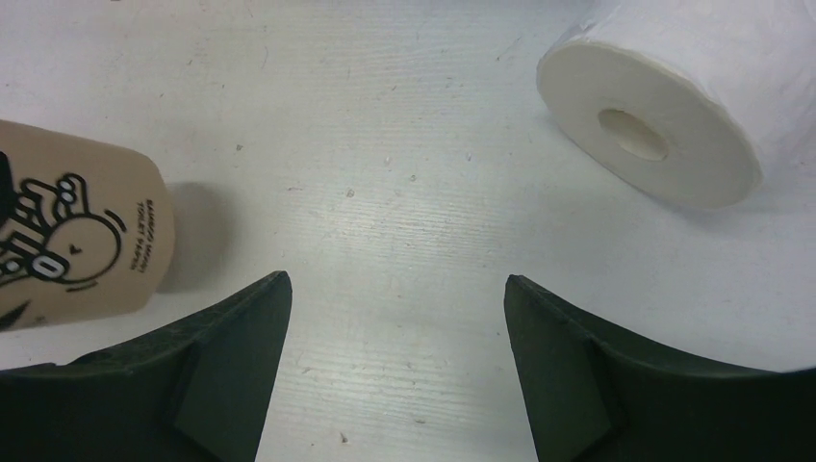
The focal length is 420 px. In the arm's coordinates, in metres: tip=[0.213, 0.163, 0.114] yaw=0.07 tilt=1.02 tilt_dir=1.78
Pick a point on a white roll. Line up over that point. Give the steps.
White roll: at (678, 77)
Where the gripper would land: (439, 283)
Offset right in the picture ≈ 0.099 m
Offset up in the picture ≈ 0.070 m
Picture right, in the arm's axes = (cos(yaw), sin(yaw)) = (cos(0.07), sin(0.07)) = (0.998, 0.070)
Picture up, in the arm's axes = (-sin(yaw), cos(yaw)) = (-0.070, 0.998)
Move = offset right × picture right + offset up × picture up = 0.099 × (0.998, 0.070) + 0.070 × (-0.070, 0.998) = (0.094, 0.077) m
Target = tip + move = (0.213, 0.163) + (0.094, 0.077) = (0.307, 0.240) m
Distance to move = √(0.094² + 0.077²) = 0.122 m
Lined up to begin with (within 0.02 m)? 0.122 ≥ 0.02, so no
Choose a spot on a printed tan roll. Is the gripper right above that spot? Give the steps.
Printed tan roll: at (86, 207)
Where the gripper would land: (439, 283)
Offset right in the picture ≈ -0.146 m
Offset up in the picture ≈ 0.033 m
Picture right, in the arm's axes = (cos(yaw), sin(yaw)) = (cos(0.07), sin(0.07)) = (0.998, 0.070)
Picture up, in the arm's axes = (-sin(yaw), cos(yaw)) = (-0.070, 0.998)
Move = offset right × picture right + offset up × picture up = -0.146 × (0.998, 0.070) + 0.033 × (-0.070, 0.998) = (-0.148, 0.023) m
Target = tip + move = (0.213, 0.163) + (-0.148, 0.023) = (0.065, 0.186) m
Distance to move = √((-0.148)² + 0.023²) = 0.150 m
Lined up (within 0.02 m)? 0.150 ≥ 0.02, so no
